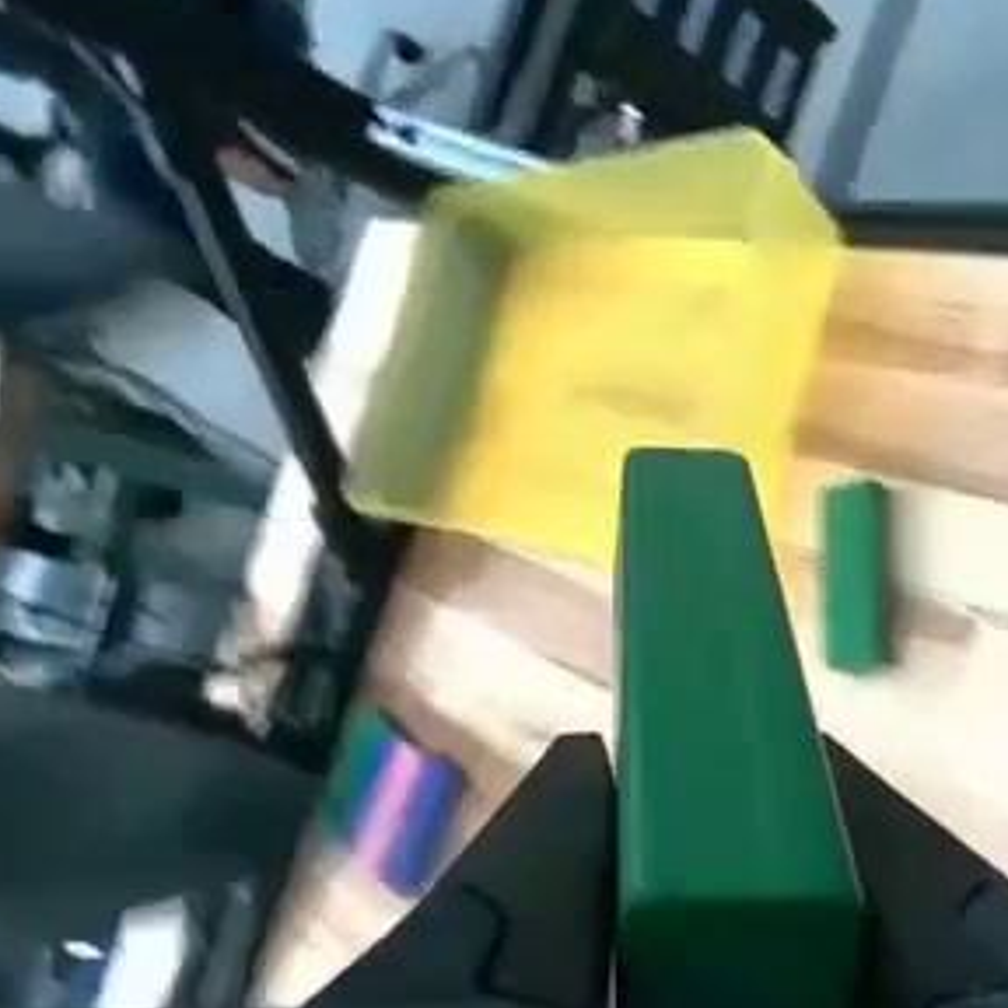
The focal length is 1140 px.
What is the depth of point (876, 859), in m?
0.079
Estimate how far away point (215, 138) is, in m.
0.561
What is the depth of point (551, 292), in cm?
64.7
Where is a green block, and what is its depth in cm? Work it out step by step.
Position in the image: (740, 890)
Edge pixels: (621, 810), (838, 810)
Span in the image = 838 − 621 = 217 px
Real span ≈ 1.4 cm
Depth = focal length × real span ÷ span in the image = 1140 × 1.4 ÷ 217 = 7.4 cm
